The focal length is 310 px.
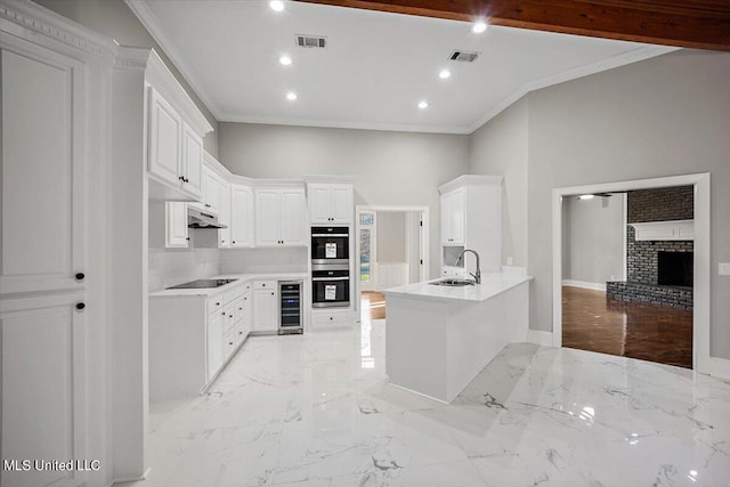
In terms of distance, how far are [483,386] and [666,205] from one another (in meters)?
7.19

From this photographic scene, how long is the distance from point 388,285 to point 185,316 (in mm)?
6649

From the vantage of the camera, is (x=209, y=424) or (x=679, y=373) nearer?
(x=209, y=424)

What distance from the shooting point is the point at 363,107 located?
4980mm

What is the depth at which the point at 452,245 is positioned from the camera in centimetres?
532

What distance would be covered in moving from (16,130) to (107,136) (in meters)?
0.37

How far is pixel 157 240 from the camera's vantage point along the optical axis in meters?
2.88

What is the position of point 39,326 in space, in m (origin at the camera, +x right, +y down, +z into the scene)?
(-1.61, 0.41, 1.55)

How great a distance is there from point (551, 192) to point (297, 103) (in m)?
3.86

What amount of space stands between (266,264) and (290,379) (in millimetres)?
2500

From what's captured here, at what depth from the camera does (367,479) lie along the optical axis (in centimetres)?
181

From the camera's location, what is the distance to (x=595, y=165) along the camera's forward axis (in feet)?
12.6

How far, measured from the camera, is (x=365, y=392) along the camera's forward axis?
288 centimetres

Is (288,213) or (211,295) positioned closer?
(211,295)

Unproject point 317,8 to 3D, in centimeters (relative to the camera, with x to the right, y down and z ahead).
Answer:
(-43, -214, 286)

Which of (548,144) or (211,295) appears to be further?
(548,144)

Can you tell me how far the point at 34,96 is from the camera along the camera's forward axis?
1.52m

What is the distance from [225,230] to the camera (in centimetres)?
465

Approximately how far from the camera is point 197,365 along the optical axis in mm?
2842

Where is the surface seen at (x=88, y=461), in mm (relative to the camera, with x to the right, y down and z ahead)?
(-1505, 1185, 1706)

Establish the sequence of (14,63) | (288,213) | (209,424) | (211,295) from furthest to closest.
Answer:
(288,213) → (211,295) → (209,424) → (14,63)

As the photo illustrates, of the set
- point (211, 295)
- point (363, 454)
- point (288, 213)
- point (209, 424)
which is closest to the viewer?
point (363, 454)

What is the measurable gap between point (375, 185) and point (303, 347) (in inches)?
120
